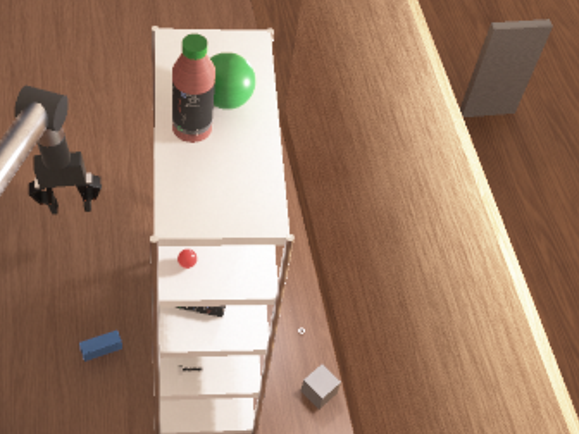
Input: the camera and the point at 109,338 more than 10 feet apart? Answer yes or no.
Output: no
Input: the camera and the bottle at 193,90 more than 1.6 feet apart? Answer yes or no.
Output: yes
Input: the camera and the block at 100,345 more than 4 feet apart? Answer yes or no.
Output: yes
